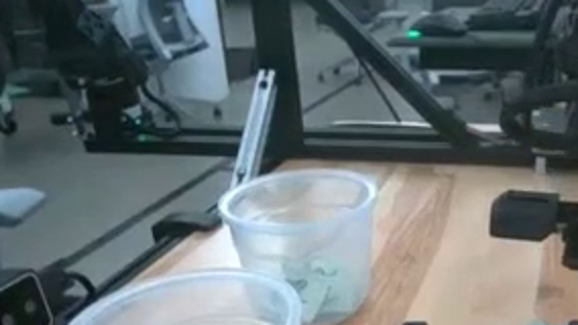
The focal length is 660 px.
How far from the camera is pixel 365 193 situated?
451mm

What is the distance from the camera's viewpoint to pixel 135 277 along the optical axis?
0.569 m

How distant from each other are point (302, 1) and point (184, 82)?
339.1 cm

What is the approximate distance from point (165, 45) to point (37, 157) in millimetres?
935

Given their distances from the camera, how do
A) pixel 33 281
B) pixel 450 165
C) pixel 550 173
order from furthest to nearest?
pixel 450 165 → pixel 550 173 → pixel 33 281

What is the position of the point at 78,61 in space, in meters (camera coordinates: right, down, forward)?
(-0.241, -0.116, 0.868)

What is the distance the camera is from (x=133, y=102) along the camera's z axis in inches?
36.70

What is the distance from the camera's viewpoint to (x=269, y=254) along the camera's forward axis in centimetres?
42.3

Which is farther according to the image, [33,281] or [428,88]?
[428,88]

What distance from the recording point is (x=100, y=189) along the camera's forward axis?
3375 mm

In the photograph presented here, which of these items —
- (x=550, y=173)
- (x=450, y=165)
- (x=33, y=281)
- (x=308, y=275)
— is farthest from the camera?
(x=450, y=165)

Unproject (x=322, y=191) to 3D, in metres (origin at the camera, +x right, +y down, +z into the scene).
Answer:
(0.026, 0.022, 0.485)

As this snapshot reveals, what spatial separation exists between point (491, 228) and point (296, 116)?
512 mm

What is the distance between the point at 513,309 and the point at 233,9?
395.0cm

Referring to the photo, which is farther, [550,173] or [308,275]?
[550,173]

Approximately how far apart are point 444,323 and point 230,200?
0.167m

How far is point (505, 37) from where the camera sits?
4.076 feet

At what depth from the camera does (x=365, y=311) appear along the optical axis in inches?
18.25

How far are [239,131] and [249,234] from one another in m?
0.480

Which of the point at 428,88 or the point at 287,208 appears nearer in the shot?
the point at 287,208

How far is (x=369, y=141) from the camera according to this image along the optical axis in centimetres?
81.1

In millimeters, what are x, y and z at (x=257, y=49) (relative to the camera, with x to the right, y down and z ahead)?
(-31, -127, 793)

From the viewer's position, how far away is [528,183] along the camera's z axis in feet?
2.190
